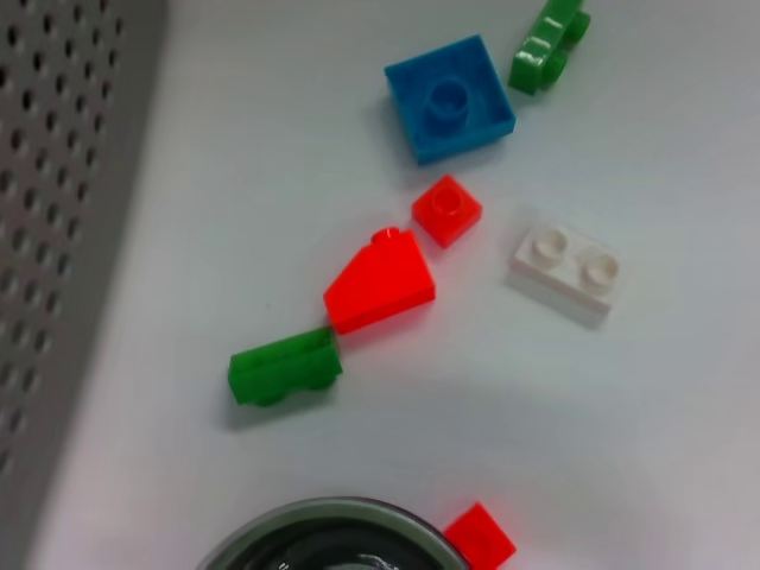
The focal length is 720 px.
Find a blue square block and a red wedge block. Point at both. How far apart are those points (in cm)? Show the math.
Blue square block: at (450, 97), depth ≈ 22.7 cm
Red wedge block: at (378, 284), depth ≈ 20.7 cm
Offset across the image ≈ 6.3 cm
Depth offset = 22.7 - 20.7 = 2.0 cm
Total distance = √(offset across the image² + depth offset²) = √(6.3² + 2.0²) = 6.6 cm
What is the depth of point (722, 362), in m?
0.21
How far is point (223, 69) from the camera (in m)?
0.24
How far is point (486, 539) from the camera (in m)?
0.19
